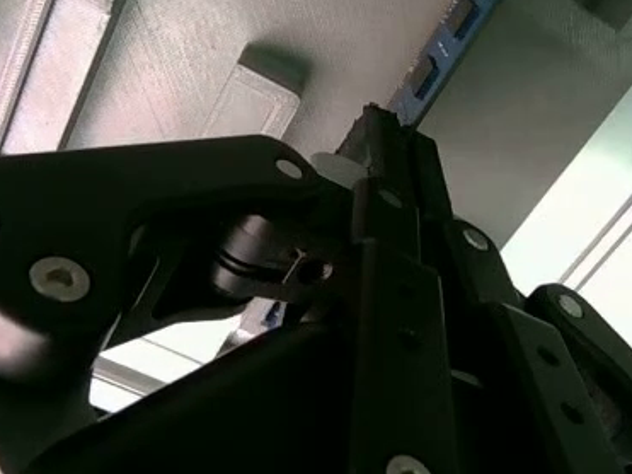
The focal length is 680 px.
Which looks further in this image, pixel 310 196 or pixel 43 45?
pixel 43 45

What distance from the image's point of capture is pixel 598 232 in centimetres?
19.5

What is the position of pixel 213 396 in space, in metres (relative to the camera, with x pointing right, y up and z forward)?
(-0.011, -0.017, 0.075)

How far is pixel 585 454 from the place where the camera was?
80 millimetres

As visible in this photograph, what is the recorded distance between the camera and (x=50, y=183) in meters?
0.088

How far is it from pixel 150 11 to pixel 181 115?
1.06 inches

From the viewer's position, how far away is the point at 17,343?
7.1 centimetres

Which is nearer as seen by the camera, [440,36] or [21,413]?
[21,413]

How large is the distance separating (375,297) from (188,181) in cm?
3.3

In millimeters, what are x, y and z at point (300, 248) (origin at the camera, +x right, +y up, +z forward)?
(-2, -2, 112)

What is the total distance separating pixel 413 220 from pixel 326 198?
0.63 inches

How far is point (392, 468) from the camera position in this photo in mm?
68

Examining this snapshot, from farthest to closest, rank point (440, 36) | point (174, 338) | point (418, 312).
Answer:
point (174, 338), point (440, 36), point (418, 312)

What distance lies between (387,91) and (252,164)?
6.7 centimetres

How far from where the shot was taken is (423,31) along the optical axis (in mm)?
161

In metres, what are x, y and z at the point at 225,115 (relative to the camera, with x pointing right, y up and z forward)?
(-0.022, 0.030, 0.164)

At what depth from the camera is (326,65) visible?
166 millimetres

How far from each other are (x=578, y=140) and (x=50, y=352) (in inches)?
5.78

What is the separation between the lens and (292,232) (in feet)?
0.363

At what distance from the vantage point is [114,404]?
0.236 meters

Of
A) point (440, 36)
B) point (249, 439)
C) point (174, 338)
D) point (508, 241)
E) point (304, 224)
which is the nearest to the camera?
point (249, 439)

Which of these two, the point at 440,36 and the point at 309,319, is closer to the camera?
the point at 309,319
